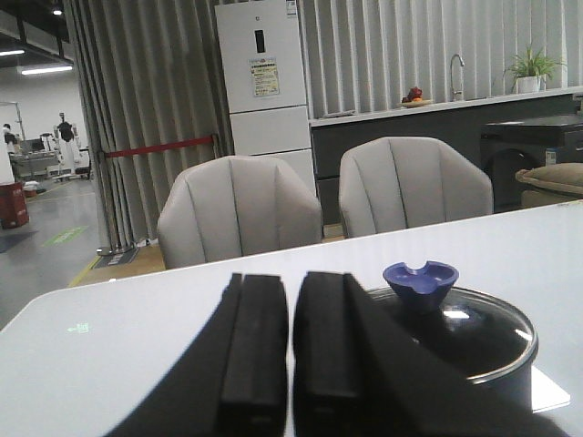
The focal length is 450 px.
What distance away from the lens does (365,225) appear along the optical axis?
4.392ft

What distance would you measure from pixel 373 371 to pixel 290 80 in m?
3.038

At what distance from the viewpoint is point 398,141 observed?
148.0 centimetres

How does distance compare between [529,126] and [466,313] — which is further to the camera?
[529,126]

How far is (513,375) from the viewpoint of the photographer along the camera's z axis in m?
0.316

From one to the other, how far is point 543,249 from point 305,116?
2.405 metres

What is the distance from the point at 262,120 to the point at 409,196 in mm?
1764

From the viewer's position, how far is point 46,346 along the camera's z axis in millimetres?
631

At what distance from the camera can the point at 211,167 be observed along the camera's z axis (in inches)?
53.66

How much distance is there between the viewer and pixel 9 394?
0.521 m

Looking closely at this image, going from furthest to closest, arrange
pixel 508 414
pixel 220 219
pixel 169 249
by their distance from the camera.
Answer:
pixel 220 219 → pixel 169 249 → pixel 508 414

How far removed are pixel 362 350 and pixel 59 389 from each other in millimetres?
547

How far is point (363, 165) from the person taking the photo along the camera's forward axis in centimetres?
140.5

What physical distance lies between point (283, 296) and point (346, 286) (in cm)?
1.6

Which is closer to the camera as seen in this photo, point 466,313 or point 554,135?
point 466,313

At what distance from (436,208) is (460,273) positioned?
2.408 ft

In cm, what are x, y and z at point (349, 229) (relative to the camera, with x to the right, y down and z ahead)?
(16.6, 8.6, 129.7)

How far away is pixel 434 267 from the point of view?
1.274 feet

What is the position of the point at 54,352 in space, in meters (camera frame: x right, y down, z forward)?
(-0.320, 0.206, 0.611)

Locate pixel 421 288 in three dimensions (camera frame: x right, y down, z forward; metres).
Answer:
(0.103, 0.070, 0.358)

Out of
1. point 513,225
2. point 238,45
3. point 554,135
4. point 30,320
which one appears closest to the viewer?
point 30,320

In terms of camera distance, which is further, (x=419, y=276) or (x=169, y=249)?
(x=169, y=249)

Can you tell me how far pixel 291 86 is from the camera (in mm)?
3011
